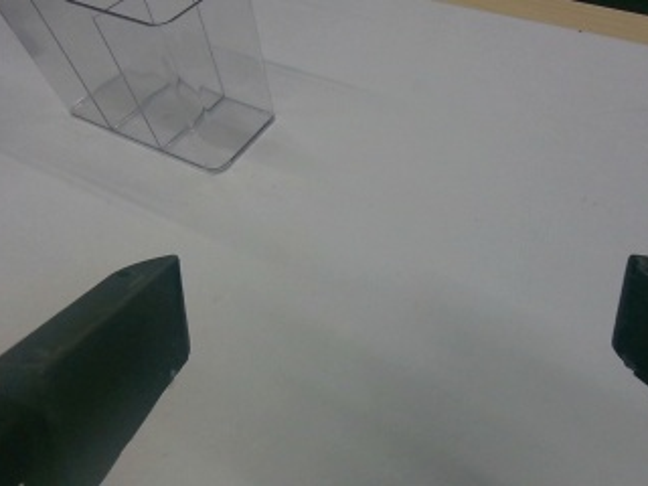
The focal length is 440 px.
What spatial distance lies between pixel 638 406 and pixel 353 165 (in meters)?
0.17

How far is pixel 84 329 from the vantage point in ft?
0.22

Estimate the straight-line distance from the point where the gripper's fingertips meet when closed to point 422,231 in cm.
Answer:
11.0

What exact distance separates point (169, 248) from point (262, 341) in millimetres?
72

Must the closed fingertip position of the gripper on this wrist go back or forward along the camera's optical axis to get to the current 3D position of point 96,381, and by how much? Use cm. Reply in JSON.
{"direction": "back", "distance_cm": 4.4}

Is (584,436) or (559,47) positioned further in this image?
(559,47)

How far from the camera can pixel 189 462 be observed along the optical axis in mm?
163

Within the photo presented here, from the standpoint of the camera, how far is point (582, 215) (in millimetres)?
214

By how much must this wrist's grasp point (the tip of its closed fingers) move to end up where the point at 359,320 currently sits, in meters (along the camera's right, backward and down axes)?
(-0.002, -0.079, 0.025)

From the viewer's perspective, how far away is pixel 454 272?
20.1 cm

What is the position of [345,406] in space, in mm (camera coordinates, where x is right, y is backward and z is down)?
(9, -169, 63)

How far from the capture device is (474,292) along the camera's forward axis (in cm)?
19.4

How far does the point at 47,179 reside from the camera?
0.26 metres

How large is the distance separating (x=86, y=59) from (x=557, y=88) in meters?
0.28

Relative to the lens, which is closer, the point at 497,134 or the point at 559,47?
the point at 497,134

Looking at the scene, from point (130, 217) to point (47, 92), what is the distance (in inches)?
5.78

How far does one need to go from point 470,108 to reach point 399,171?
73 millimetres

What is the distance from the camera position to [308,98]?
0.941 ft

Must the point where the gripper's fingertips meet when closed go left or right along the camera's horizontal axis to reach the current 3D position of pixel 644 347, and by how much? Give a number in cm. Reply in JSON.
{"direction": "right", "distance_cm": 4.0}

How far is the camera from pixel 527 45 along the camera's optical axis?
0.31m

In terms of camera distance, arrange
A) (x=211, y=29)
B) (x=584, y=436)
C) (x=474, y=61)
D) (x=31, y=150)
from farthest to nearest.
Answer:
(x=474, y=61)
(x=31, y=150)
(x=211, y=29)
(x=584, y=436)

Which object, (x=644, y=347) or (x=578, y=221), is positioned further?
(x=578, y=221)

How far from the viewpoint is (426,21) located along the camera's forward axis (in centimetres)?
33.5

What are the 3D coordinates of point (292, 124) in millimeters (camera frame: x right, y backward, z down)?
(-19, -272, -73)

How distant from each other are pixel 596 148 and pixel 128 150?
273mm

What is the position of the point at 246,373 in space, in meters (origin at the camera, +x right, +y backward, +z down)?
(-0.031, -0.181, 0.053)

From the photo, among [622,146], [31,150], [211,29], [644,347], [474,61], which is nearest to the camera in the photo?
[644,347]
